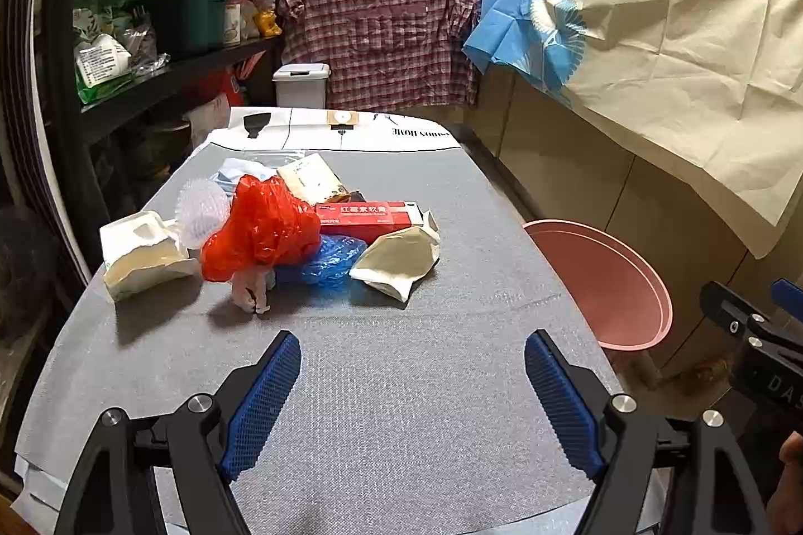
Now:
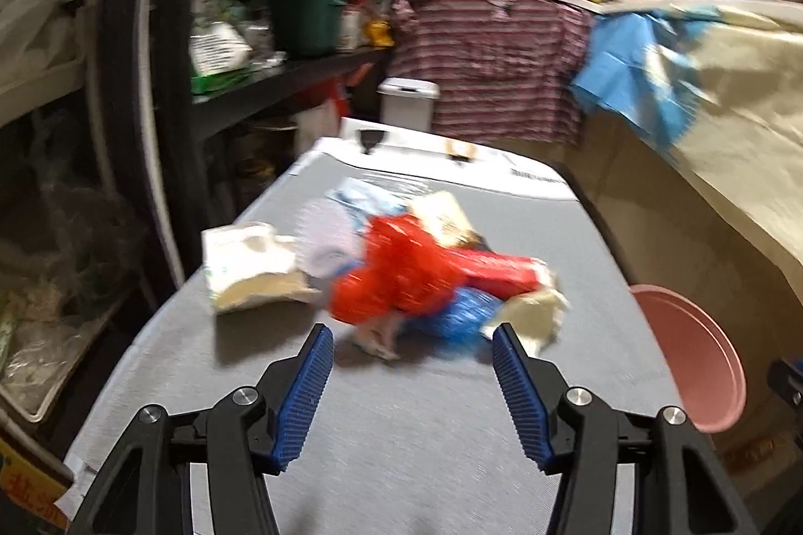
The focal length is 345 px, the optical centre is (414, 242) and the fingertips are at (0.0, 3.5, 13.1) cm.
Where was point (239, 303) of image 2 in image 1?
[130, 283]
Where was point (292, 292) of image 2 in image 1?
[171, 264]
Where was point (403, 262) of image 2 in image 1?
[255, 215]
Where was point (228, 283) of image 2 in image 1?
[113, 263]
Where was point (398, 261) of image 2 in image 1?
[251, 214]
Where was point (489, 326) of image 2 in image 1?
[358, 269]
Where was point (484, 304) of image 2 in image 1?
[350, 248]
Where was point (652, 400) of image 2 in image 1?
[549, 321]
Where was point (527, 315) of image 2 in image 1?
[399, 254]
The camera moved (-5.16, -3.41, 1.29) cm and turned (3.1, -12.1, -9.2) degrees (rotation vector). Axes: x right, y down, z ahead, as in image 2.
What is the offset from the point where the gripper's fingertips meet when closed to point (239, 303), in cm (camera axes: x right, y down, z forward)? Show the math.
In image 1: (130, 283)
Lens distortion: too large to triangulate
Estimated depth ~ 21.6 cm
Right of the camera ~ -12.2 cm
Down from the camera ~ 4.2 cm
Offset = (right, down, depth) - fingertips = (-12.2, 4.2, 21.6) - (0.0, 3.5, 13.1) = (-12.2, 0.7, 8.5) cm
Would closing now pinch that exact spot? no
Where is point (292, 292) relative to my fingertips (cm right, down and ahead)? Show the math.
In image 1: (171, 264)
Lens distortion: too large to triangulate
Estimated depth ~ 24.5 cm
Right of the camera ~ -9.2 cm
Down from the camera ~ 3.8 cm
Offset = (right, down, depth) - fingertips = (-9.2, 3.8, 24.5) - (0.0, 3.5, 13.1) = (-9.2, 0.3, 11.4) cm
Would closing now pinch that exact spot? no
